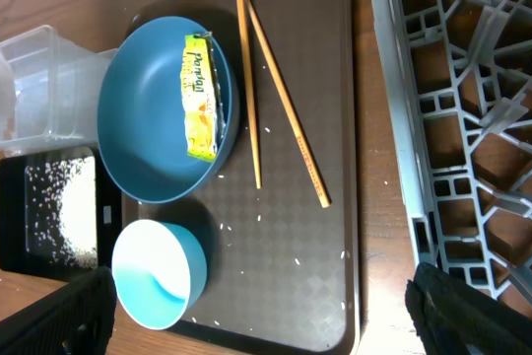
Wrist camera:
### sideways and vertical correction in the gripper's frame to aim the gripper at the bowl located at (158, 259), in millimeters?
It's 126 mm left and 190 mm down.

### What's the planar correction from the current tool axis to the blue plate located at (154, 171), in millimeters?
Go 128 mm left and 86 mm down.

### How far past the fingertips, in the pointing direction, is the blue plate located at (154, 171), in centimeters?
I'd say 28.5 cm.

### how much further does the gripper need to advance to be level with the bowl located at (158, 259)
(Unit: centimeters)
About 24.7 cm.

